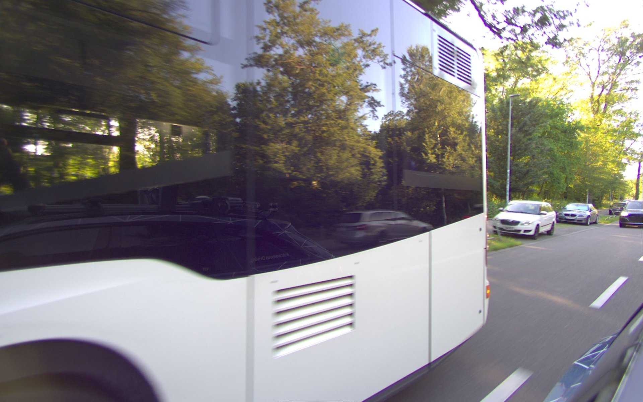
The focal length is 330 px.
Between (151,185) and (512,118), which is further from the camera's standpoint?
(512,118)

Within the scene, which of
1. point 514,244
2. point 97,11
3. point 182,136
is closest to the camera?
point 97,11

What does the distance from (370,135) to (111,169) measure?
1.32 meters

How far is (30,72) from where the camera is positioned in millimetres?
2606

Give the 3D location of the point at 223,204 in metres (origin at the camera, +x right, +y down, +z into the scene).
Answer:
(-0.38, 0.03, 1.33)

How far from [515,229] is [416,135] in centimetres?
1336

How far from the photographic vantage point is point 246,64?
1429 mm

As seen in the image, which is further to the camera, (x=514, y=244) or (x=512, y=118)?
(x=512, y=118)

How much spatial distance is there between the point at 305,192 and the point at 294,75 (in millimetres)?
537

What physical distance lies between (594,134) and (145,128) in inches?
2405

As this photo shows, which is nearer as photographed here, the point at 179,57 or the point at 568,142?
the point at 179,57

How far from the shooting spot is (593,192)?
50.2m

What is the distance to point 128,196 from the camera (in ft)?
4.39

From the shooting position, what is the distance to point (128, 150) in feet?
5.14

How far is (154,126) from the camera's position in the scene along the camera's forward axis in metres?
1.38

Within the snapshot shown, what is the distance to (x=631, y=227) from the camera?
18298 millimetres

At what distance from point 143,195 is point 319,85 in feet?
3.06

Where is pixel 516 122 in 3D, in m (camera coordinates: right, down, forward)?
(15.77, -5.72, 26.34)

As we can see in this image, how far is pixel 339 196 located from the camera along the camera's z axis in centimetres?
175

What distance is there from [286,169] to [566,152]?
150 feet

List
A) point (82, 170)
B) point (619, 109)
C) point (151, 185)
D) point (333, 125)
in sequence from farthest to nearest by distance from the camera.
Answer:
point (619, 109)
point (82, 170)
point (333, 125)
point (151, 185)

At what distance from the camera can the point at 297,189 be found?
157cm

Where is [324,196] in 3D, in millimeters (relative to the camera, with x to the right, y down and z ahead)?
(34, -2, 1660)
